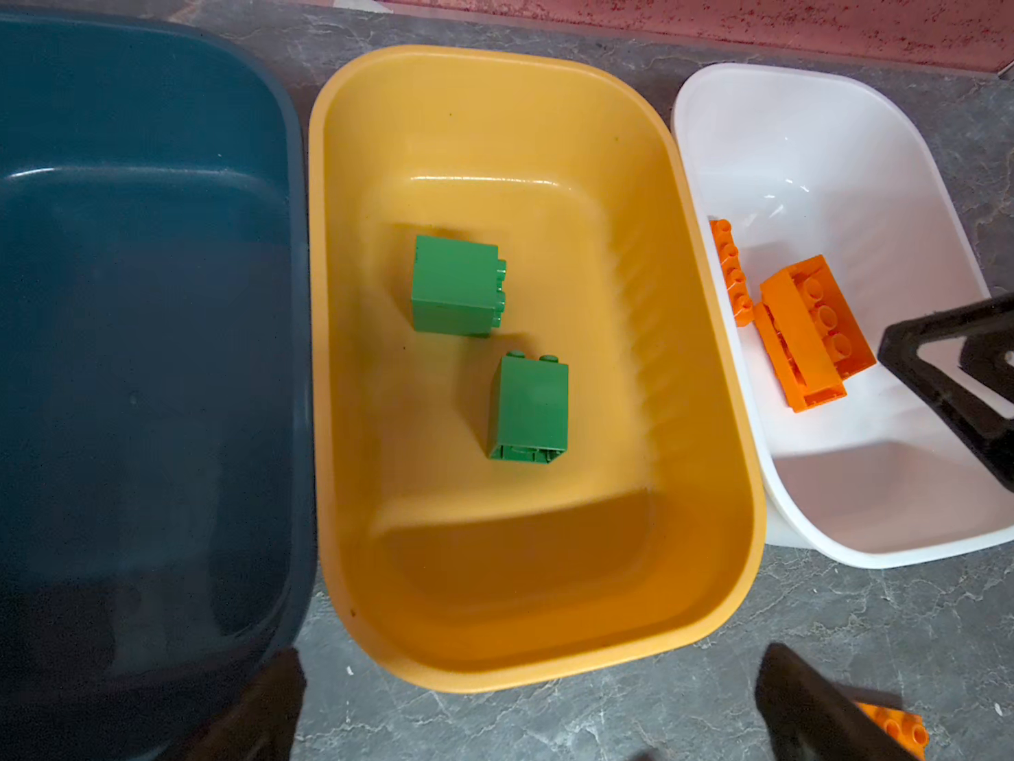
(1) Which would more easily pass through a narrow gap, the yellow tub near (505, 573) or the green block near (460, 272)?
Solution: the green block
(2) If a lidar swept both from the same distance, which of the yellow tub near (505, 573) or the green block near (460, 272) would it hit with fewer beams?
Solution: the green block
